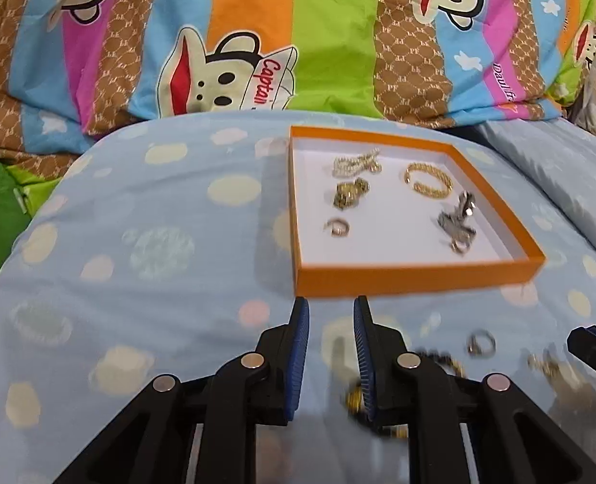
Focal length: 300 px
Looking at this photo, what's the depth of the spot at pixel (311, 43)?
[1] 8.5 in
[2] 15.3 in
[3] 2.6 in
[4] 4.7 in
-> 2
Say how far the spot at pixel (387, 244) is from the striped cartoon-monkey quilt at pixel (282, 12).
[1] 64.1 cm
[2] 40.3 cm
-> 2
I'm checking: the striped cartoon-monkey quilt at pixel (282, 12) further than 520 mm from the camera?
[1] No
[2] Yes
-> 1
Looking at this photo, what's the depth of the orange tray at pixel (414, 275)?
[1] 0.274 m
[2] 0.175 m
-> 2
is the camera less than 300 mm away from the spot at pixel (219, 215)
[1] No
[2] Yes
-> 2
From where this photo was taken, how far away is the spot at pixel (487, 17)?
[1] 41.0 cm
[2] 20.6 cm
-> 1
